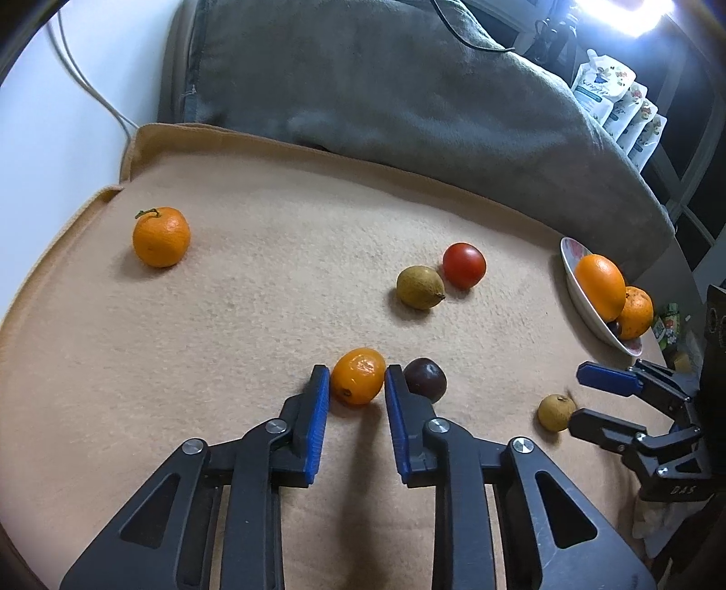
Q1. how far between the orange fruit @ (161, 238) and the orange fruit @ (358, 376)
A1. About 5.0 inches.

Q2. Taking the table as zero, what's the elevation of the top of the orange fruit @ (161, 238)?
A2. It reaches 1.0 inches.

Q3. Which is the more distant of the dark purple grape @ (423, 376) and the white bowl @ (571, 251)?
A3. the white bowl

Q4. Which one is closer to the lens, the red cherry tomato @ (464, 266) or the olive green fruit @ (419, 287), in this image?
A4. the olive green fruit

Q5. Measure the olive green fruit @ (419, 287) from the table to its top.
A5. Its top is 0.8 inches up.

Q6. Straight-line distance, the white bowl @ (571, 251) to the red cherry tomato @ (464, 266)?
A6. Close to 9.2 inches.

